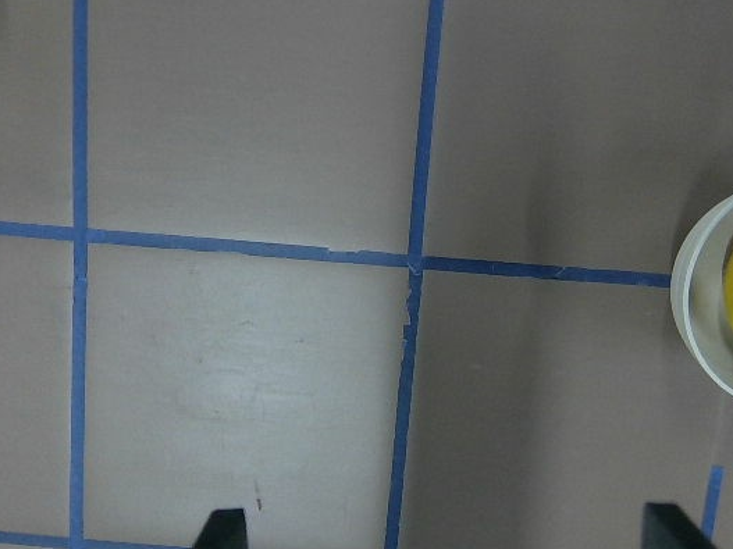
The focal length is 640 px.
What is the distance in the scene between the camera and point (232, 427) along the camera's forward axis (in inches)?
18.83

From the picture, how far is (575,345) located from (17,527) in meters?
0.441

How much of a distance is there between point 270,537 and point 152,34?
14.62 inches

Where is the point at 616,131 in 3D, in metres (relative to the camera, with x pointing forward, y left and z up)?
(0.441, -0.172, 0.099)

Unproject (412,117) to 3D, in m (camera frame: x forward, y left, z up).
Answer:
(0.444, -0.032, 0.108)

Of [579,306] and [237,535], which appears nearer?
[237,535]

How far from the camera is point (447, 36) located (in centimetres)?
43.6

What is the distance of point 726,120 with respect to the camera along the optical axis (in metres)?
0.437

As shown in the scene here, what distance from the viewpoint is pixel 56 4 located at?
0.443 meters

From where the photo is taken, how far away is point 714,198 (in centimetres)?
44.5

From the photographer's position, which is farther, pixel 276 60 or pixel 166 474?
pixel 166 474

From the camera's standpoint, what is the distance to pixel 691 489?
1.553 ft

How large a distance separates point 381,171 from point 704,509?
350mm

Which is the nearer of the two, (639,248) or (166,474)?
(639,248)

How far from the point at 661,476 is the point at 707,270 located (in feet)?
0.516

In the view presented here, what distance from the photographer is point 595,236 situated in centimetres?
45.1

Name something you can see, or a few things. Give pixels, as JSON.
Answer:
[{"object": "bowl", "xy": [700, 321]}]

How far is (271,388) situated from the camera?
1.552ft
